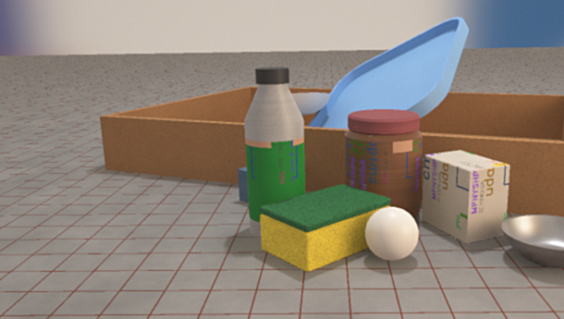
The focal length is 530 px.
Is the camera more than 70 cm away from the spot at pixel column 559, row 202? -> no
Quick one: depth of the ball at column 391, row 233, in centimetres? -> approx. 40.1 cm
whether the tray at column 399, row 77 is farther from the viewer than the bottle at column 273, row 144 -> yes
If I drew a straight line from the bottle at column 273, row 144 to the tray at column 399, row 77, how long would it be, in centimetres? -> approx. 36.6 cm
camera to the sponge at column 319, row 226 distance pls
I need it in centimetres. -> approx. 40.5 cm
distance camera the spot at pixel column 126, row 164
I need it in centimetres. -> approx. 73.1 cm
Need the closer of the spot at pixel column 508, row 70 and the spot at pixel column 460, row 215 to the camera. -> the spot at pixel column 460, row 215
